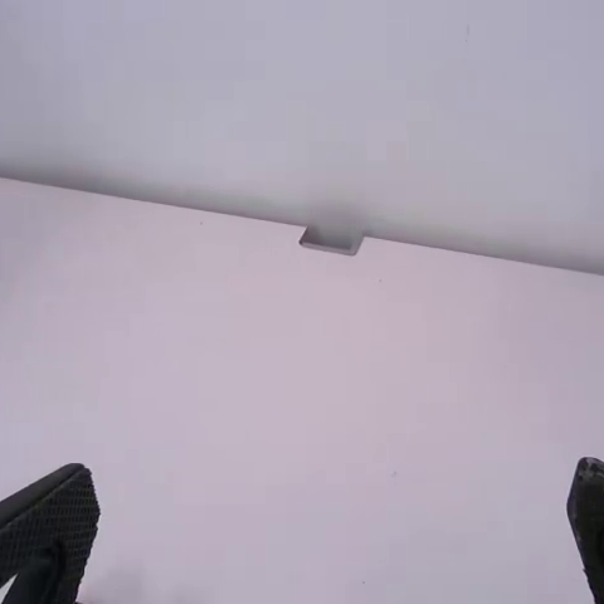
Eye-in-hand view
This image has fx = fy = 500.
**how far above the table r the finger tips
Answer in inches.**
10.2

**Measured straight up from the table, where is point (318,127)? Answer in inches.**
4.3

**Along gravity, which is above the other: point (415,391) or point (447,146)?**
point (447,146)

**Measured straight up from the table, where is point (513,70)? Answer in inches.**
6.8

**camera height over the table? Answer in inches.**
13.9

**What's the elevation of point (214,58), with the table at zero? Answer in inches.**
6.6

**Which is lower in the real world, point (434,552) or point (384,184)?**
point (434,552)

